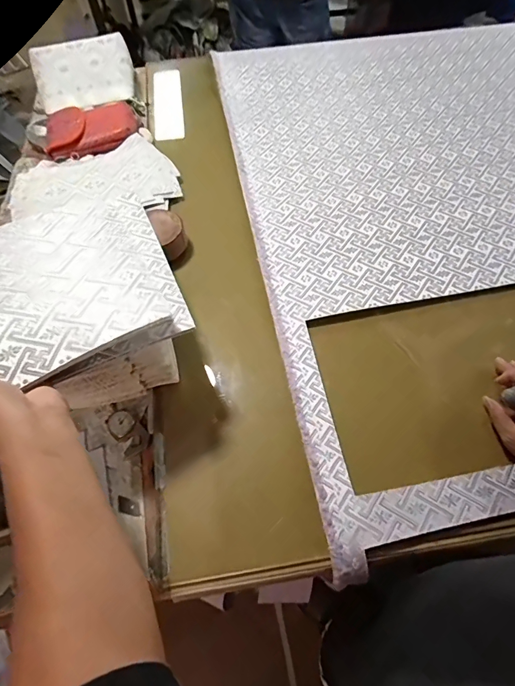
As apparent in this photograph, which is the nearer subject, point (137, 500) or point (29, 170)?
point (137, 500)

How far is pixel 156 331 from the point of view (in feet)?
1.38

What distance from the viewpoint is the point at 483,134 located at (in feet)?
2.66

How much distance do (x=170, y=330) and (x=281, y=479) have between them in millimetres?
322

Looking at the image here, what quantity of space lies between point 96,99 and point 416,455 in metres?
1.01

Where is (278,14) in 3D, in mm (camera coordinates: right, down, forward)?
(80, -1270, 1444)

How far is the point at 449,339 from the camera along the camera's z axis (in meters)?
0.58

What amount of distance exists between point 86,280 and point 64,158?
1.785 ft

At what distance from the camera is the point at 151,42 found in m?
1.90

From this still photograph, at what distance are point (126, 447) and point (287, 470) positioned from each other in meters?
0.25

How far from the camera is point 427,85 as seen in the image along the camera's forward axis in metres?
0.91

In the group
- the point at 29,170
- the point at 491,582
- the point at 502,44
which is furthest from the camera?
the point at 502,44

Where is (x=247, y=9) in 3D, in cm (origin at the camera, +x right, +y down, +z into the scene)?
(-3.8, -124.6, 139.4)

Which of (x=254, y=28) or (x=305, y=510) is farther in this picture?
(x=254, y=28)

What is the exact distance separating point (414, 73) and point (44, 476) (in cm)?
115.6

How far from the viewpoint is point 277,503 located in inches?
23.26

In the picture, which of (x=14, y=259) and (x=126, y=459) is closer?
(x=14, y=259)

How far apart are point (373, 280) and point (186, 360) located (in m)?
0.34

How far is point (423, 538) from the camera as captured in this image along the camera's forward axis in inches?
17.82

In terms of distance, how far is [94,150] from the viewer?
816mm

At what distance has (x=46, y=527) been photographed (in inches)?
10.71

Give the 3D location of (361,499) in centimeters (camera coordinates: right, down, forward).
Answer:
(13.0, 19.7, 46.8)

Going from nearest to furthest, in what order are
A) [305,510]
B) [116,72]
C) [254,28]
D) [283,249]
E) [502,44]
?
[305,510]
[283,249]
[116,72]
[502,44]
[254,28]
